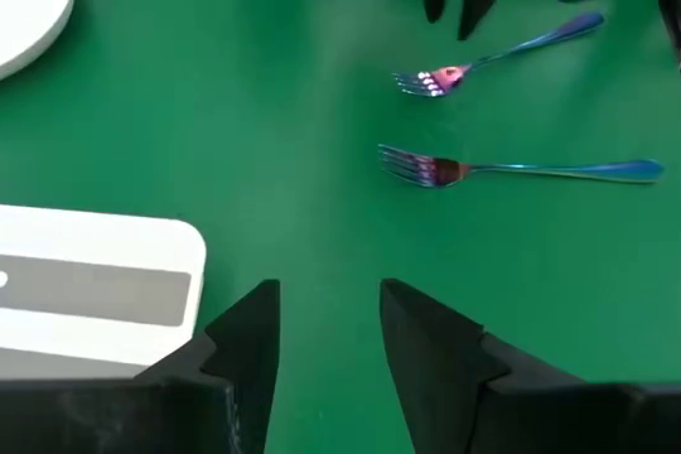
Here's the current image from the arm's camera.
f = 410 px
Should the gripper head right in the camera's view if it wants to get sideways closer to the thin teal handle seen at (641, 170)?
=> yes
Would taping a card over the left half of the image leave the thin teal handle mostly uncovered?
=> yes
